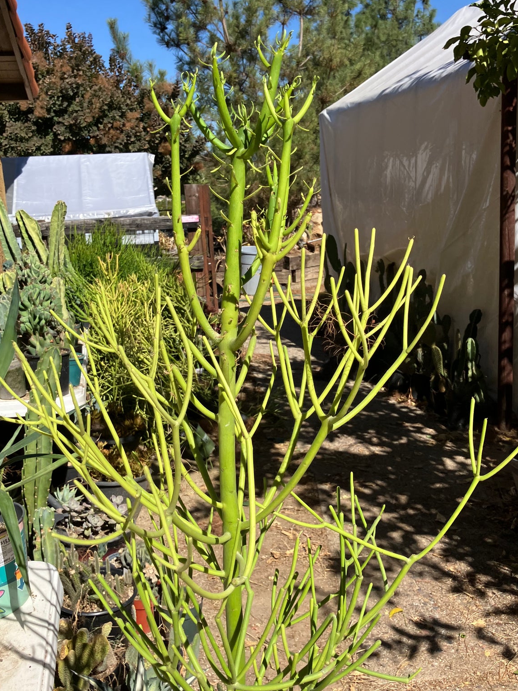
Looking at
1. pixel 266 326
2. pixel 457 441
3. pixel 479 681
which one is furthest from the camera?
pixel 457 441

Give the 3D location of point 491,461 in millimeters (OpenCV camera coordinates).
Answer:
(1601, 800, 4459)

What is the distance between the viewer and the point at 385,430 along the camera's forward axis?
17.8 feet

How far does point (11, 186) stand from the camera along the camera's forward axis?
1244 centimetres

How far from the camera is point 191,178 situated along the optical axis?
57.7 feet

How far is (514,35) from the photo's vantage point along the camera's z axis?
3.45 metres

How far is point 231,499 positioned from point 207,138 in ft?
1.94

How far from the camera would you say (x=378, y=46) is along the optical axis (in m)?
17.7

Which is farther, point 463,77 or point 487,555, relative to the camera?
point 463,77

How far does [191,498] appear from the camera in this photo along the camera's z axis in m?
4.49

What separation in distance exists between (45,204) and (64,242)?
735 cm

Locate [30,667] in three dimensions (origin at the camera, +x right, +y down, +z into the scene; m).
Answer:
(-0.59, 0.83, 1.68)

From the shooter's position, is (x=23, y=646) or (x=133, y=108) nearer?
(x=23, y=646)

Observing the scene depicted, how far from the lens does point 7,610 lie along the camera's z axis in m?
1.91

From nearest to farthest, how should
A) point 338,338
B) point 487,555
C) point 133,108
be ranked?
point 487,555 < point 338,338 < point 133,108

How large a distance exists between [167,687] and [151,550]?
1.29 meters

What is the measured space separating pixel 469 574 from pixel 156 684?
202 cm

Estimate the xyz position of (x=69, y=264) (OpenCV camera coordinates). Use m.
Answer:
(-1.56, -0.67, 5.28)

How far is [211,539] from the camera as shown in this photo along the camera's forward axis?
1022mm

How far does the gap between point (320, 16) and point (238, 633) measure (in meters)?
13.6

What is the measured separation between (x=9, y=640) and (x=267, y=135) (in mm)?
1561

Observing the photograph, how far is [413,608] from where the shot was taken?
126 inches

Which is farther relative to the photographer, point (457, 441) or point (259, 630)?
point (457, 441)
